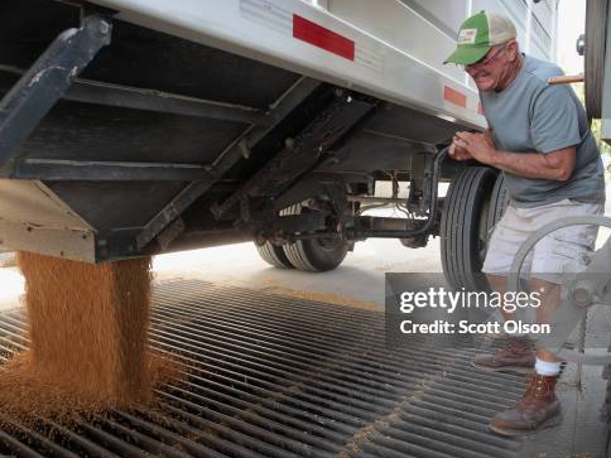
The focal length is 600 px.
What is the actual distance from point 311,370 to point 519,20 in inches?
135

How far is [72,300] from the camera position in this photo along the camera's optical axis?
299cm

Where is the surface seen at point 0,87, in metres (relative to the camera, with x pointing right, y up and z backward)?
(-0.87, 0.41, -1.73)

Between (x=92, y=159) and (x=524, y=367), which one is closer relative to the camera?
(x=92, y=159)

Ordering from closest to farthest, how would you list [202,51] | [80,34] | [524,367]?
1. [80,34]
2. [202,51]
3. [524,367]

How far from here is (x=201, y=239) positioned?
3312 millimetres

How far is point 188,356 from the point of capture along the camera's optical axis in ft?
11.5

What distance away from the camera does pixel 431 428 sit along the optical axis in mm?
2621

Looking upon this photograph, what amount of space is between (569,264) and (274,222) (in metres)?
1.87

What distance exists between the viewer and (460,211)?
3788mm

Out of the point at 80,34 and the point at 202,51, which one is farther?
the point at 202,51

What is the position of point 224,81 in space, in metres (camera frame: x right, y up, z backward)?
(-0.30, 0.55, -2.24)

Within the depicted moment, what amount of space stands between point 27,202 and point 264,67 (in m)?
1.20

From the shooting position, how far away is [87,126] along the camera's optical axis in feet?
6.92

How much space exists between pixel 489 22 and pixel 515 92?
30cm

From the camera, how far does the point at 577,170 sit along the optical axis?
2.47 m

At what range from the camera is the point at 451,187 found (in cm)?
391

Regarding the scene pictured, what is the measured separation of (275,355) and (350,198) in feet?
5.43

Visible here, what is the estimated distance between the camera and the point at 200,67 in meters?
2.10

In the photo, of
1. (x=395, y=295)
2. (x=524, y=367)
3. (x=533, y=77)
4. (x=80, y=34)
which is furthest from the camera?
(x=395, y=295)

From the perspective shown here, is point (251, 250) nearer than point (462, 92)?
No

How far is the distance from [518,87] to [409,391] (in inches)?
61.4

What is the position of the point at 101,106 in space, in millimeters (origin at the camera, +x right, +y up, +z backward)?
(-696, 418, -2054)
